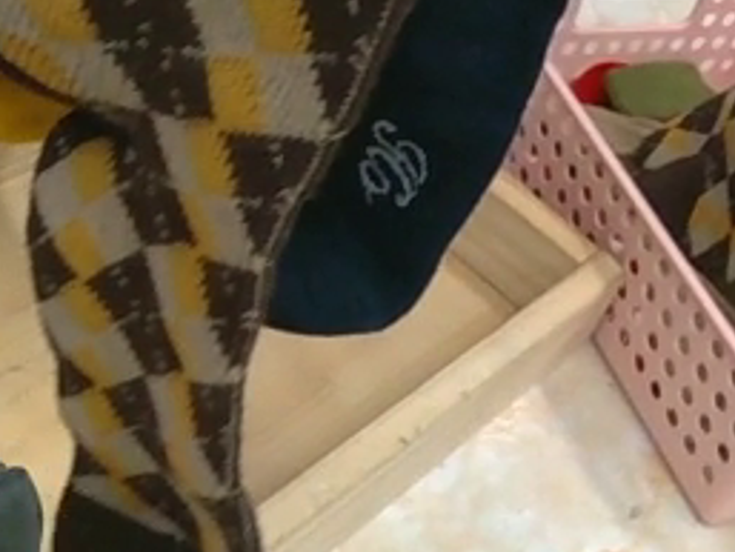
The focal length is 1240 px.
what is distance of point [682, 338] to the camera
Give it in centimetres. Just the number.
51.4
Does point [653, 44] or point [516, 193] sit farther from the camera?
point [653, 44]
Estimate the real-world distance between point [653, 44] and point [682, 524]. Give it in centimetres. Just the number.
29.3
